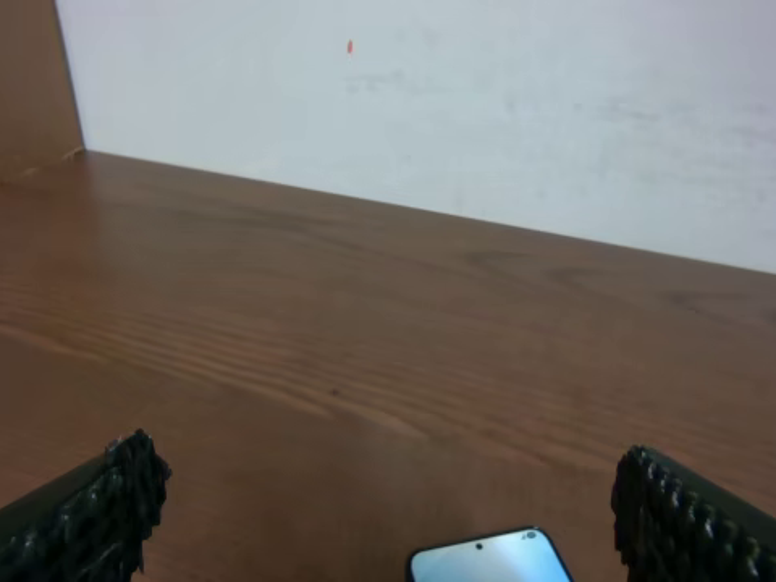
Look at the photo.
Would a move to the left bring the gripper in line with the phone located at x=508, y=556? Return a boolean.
false
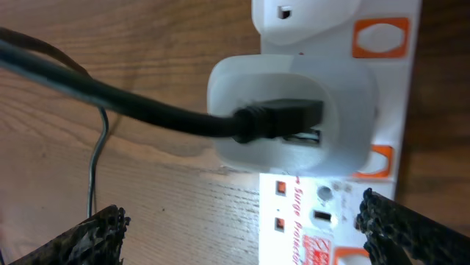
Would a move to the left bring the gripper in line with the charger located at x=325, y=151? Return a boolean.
false
